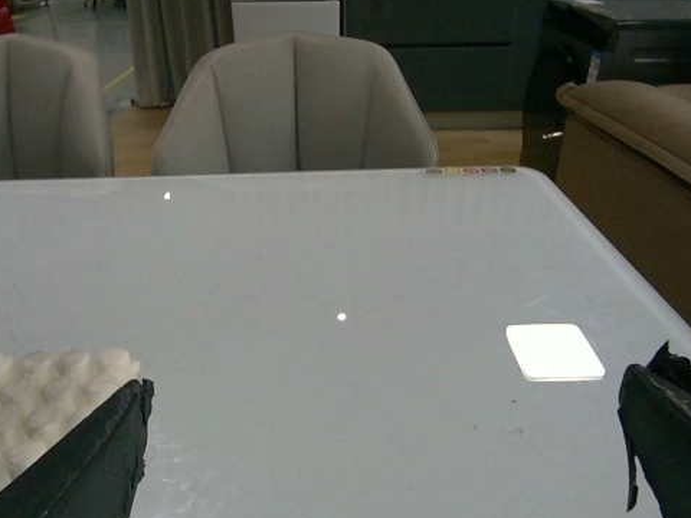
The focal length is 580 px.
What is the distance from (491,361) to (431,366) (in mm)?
54

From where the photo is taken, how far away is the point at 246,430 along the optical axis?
17.11 inches

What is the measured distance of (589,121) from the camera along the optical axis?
4.822ft

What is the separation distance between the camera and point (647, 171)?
1266 mm

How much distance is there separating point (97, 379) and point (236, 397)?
110mm

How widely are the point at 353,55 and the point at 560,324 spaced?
1.979ft

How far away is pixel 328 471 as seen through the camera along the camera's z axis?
1.330ft

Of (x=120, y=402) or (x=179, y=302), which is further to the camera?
(x=179, y=302)

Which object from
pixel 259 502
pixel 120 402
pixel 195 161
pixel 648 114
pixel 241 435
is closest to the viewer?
pixel 120 402

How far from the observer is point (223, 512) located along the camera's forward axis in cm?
37.3

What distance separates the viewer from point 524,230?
2.384ft

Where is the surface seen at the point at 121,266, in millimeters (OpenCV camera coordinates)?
(-256, 9, 642)

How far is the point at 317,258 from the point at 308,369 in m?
0.191

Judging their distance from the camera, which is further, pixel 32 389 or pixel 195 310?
pixel 195 310

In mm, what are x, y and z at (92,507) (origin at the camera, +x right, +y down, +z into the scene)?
(-35, 35, 78)

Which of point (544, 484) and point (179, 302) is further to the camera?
point (179, 302)

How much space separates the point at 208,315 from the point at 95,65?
66.5 centimetres

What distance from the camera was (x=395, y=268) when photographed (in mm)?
644

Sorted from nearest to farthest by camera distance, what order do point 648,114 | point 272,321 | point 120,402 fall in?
point 120,402 < point 272,321 < point 648,114

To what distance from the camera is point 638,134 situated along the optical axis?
1.274 m

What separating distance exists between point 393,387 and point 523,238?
317mm

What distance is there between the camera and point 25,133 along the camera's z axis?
3.275 ft

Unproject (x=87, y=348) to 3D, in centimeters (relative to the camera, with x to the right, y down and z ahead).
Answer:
(-23.8, 8.3, 51.4)
